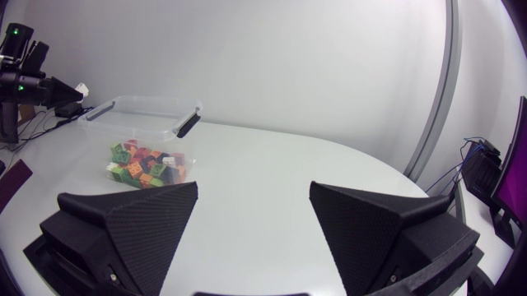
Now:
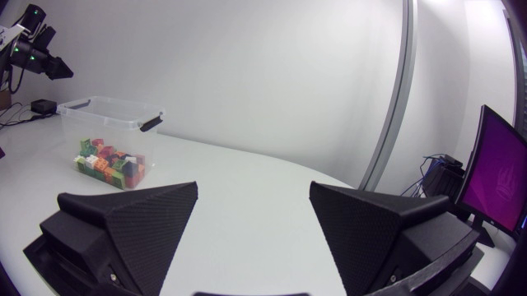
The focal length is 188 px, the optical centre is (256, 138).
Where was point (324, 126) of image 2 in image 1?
[370, 104]
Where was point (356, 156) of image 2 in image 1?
[402, 136]
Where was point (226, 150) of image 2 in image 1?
[269, 134]
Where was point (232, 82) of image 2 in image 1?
[271, 61]
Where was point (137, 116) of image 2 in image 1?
[170, 113]
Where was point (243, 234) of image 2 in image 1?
[296, 238]
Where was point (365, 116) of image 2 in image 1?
[410, 93]
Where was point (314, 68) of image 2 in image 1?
[359, 42]
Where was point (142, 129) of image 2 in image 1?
[178, 136]
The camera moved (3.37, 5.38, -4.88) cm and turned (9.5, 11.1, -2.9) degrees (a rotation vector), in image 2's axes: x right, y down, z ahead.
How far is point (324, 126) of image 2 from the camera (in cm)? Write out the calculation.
In image 1: (370, 104)
Lens distortion: too large to triangulate
Depth by eye ~ 79.0 cm
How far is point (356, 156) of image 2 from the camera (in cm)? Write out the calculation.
In image 1: (402, 136)
Lens distortion: too large to triangulate
Depth by eye ~ 84.9 cm
